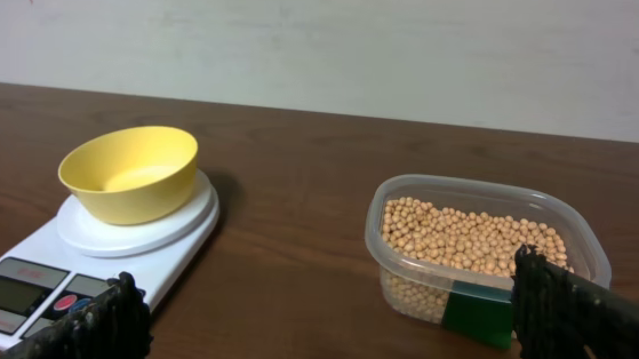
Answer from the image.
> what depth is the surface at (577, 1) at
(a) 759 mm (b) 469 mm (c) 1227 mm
b
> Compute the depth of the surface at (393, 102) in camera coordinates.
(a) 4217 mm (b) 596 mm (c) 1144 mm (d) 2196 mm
b
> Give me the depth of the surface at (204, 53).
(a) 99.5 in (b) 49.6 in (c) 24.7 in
c
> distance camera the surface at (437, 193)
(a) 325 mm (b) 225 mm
a
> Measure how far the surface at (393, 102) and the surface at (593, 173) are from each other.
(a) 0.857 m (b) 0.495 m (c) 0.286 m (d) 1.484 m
c
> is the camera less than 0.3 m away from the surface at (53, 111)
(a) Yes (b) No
b
